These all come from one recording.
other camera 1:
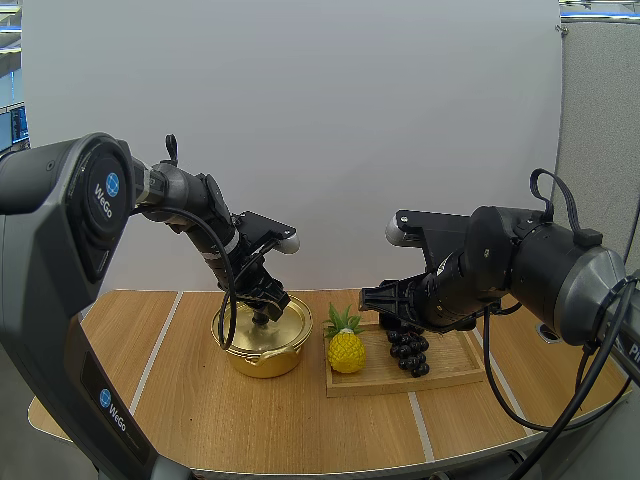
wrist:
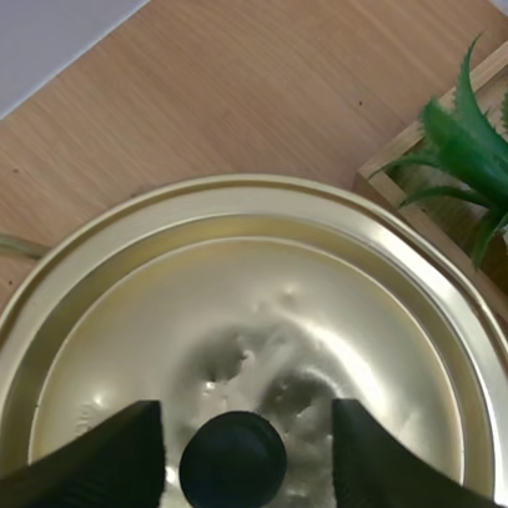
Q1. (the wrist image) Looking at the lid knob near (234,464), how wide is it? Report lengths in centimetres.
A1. Around 2.7 centimeters, I'd say.

